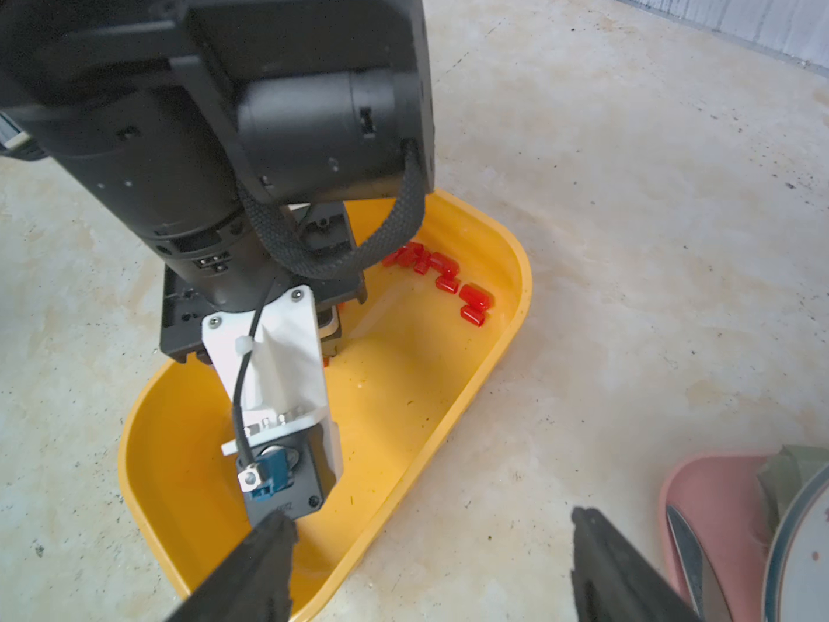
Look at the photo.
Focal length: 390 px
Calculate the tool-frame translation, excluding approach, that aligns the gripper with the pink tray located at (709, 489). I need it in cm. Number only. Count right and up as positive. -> [14.9, -9.8]
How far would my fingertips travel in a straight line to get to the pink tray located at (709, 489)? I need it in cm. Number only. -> 19.8
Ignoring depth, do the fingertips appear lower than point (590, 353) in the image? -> yes
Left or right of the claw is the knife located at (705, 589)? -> right
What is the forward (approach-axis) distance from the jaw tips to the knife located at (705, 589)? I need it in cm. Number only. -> 5.3
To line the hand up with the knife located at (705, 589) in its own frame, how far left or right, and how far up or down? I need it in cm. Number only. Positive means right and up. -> [13.6, -12.5]
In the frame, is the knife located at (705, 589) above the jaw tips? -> no
